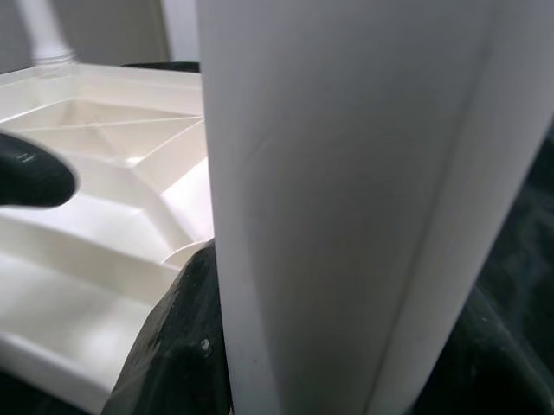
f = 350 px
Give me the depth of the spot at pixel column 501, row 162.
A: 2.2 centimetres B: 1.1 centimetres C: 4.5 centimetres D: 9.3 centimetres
C
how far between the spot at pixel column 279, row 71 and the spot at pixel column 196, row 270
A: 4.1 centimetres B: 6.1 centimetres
A
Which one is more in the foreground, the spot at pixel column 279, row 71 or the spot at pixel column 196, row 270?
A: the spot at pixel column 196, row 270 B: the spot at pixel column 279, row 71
B
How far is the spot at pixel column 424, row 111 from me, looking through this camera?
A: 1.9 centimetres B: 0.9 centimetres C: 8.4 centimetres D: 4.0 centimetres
D
